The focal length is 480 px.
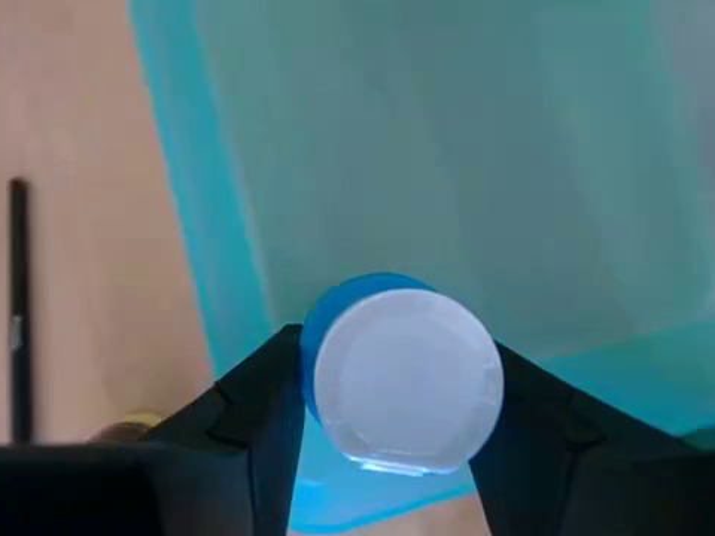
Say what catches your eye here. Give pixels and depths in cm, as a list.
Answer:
- blue white-capped bottle (402,377): 6.5 cm

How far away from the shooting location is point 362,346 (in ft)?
0.213

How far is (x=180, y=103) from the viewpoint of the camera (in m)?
0.174

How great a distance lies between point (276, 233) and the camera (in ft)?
0.575

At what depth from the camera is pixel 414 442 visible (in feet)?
0.213

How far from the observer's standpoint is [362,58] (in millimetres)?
178

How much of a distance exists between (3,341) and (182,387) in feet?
0.218

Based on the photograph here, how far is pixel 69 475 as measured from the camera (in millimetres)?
33

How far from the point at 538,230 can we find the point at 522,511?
126 mm

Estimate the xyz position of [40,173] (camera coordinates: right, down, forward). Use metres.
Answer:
(-0.115, -0.034, 0.170)

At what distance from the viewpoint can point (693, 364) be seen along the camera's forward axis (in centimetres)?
18.5

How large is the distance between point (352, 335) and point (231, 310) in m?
0.118

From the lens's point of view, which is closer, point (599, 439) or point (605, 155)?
point (599, 439)

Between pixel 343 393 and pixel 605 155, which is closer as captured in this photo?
pixel 343 393

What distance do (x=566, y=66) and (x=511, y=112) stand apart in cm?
2.8

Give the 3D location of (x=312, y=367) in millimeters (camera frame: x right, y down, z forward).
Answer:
(-7, 15, 71)

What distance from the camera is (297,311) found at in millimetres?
175

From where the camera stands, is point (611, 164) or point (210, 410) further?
point (611, 164)
